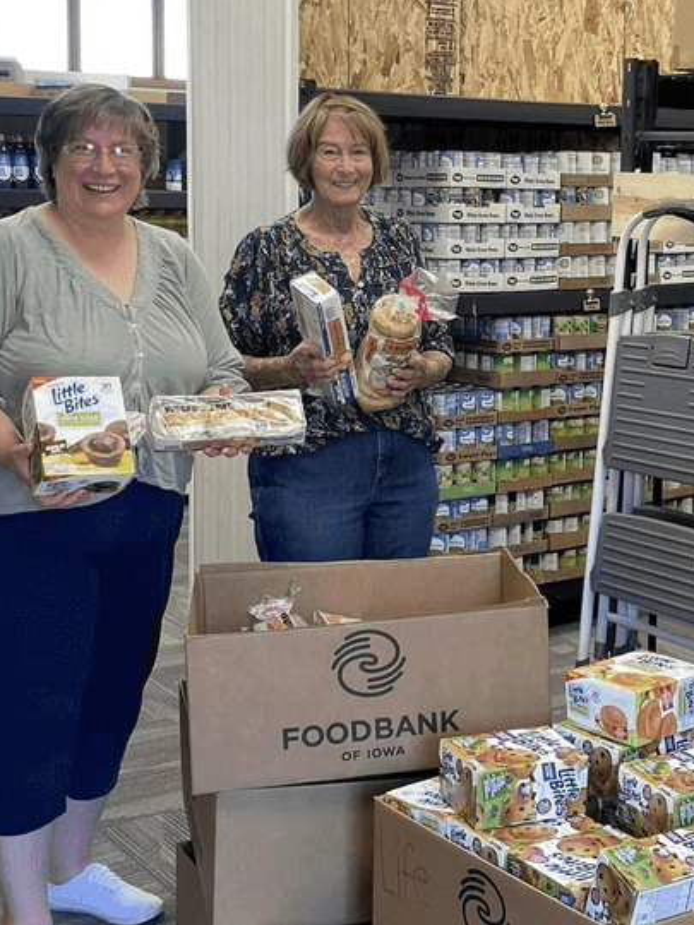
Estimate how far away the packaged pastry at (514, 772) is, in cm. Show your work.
Opposite edges: (440, 787), (589, 772)
True size ≈ 22.3 cm
Size in the image = √((589 − 440)² + (787 − 772)²) = 150 px
Focal length ≈ 1480 px
Depth = focal length × true size / size in the image = 1480 × 22.3 / 150 = 220.0 cm
